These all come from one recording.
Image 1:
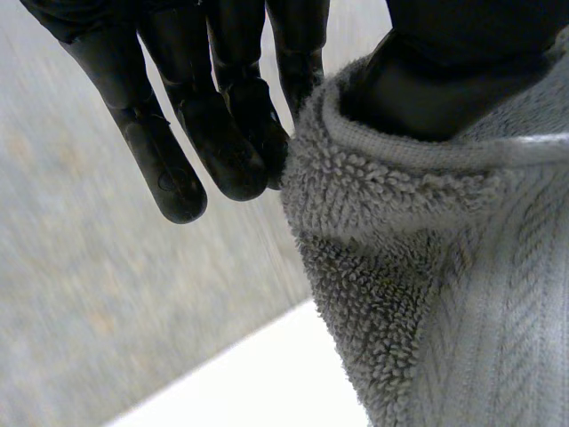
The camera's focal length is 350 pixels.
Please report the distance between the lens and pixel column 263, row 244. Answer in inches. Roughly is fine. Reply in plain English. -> Roughly 26 in from the viewpoint.
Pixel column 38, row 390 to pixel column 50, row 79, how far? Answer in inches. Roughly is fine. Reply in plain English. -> Close to 18 in.
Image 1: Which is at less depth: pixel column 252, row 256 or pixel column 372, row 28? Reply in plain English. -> Pixel column 252, row 256, I think.
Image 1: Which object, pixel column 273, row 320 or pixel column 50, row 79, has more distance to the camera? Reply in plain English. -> My answer is pixel column 273, row 320.
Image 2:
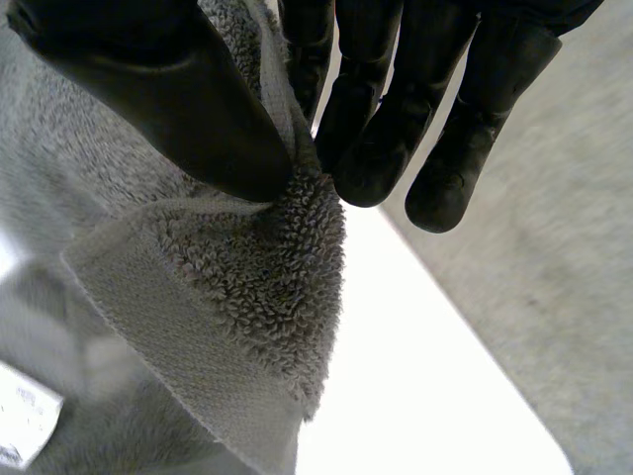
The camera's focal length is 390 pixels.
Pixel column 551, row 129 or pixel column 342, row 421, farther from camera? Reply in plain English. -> Pixel column 551, row 129 is more distant.
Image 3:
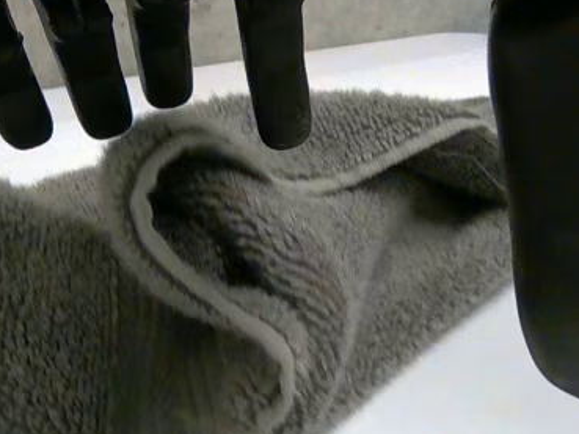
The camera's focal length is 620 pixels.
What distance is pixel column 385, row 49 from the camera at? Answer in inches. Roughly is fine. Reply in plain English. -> Around 34 in.
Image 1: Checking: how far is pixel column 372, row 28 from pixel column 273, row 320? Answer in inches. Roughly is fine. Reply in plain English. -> 27 in
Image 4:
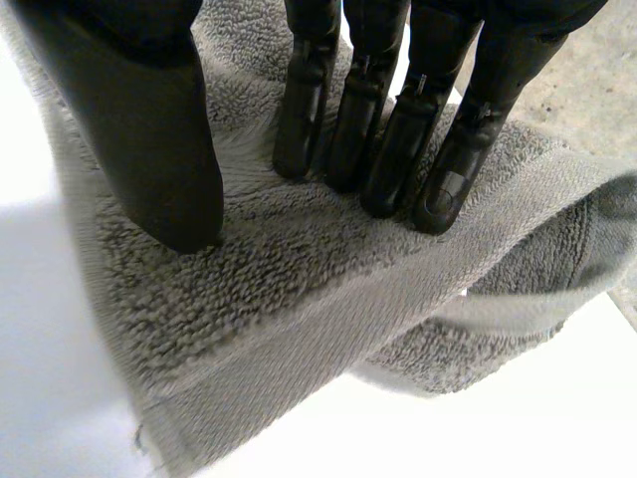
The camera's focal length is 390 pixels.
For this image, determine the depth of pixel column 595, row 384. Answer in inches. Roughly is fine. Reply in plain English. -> Pixel column 595, row 384 sits about 15 in away.
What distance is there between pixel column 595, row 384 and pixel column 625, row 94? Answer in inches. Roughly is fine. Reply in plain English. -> Just about 14 in.
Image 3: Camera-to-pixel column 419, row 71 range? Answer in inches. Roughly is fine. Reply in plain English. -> That's 30 in.
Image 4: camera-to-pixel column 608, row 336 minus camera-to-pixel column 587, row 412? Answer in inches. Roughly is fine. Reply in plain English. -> Something like 4 in.
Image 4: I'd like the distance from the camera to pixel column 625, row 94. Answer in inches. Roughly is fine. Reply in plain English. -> Its depth is about 19 in.
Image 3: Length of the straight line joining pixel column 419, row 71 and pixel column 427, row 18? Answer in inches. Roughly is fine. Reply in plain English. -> Best guess: 10 in.
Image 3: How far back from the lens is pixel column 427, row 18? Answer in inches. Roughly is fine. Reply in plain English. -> Close to 38 in.
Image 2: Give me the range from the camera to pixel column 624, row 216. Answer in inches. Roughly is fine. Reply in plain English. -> Estimated at 20 in.
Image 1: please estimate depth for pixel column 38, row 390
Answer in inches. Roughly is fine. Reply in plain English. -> It's 20 in away.
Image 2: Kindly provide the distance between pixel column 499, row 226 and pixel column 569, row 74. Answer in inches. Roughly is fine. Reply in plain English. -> 9 in or so.
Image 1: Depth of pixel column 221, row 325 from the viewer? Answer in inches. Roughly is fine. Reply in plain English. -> Around 25 in.
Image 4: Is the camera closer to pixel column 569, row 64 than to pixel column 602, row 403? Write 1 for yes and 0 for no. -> 0
